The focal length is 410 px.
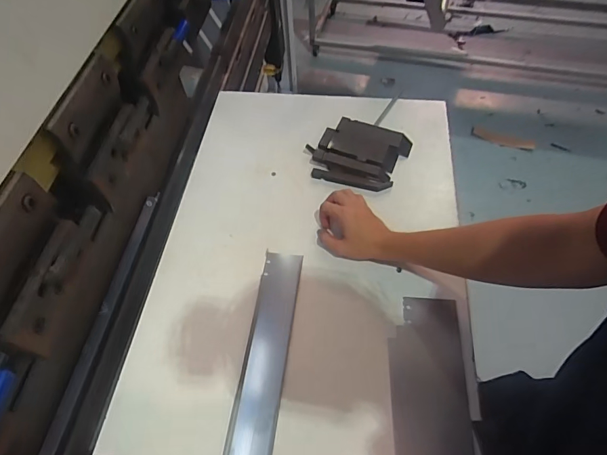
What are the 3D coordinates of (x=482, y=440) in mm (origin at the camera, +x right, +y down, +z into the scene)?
(228, 272, 518)

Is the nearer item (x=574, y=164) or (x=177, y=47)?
(x=177, y=47)

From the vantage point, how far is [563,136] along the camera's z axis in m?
1.95

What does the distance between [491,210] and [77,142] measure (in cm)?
174.1

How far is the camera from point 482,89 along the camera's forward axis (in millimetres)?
2171

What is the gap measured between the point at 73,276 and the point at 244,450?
1.012ft

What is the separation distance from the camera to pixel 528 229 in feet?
1.63

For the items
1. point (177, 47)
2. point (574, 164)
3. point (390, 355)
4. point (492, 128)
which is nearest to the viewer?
point (390, 355)

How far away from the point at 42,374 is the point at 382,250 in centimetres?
48.1

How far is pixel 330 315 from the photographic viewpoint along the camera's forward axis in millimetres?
617

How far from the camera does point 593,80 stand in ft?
6.76

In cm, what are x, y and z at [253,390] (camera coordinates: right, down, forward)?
(-7.1, 22.8, 56.8)

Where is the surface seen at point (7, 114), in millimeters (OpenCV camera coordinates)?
(-311, -119, 427)

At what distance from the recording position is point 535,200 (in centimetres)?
183.0

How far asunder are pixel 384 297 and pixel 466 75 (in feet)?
6.55

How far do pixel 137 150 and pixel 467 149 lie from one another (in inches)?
68.20

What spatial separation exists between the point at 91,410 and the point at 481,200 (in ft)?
5.61

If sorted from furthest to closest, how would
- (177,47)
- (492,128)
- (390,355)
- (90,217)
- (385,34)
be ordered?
1. (385,34)
2. (492,128)
3. (177,47)
4. (390,355)
5. (90,217)

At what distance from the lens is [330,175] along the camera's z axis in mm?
761

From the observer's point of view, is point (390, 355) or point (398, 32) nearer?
point (390, 355)

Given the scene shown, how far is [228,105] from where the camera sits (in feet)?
2.89

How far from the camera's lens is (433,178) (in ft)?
2.45

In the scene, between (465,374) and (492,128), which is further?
(492,128)
